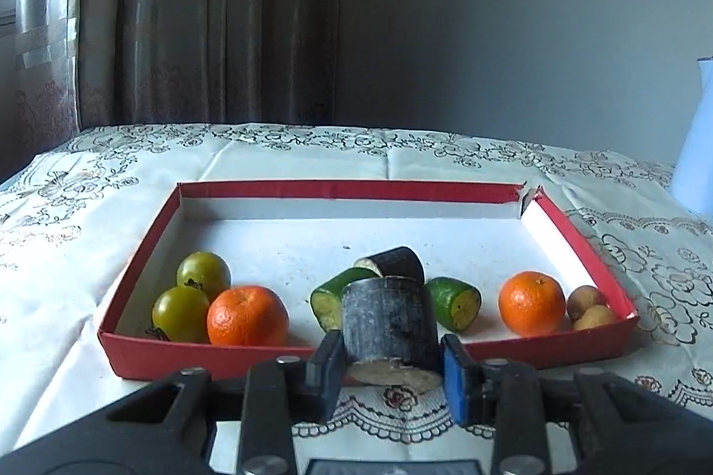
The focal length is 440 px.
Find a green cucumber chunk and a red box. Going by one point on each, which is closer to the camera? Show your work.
Green cucumber chunk: pixel (457, 302), depth ≈ 24.9 cm
Red box: pixel (281, 233), depth ≈ 33.7 cm
Depths: 24.9 < 33.7
Closer to the camera: green cucumber chunk
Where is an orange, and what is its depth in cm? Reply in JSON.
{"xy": [531, 302], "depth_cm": 24.7}
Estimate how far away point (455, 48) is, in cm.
113.0
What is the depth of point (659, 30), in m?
0.856
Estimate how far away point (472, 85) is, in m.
1.156
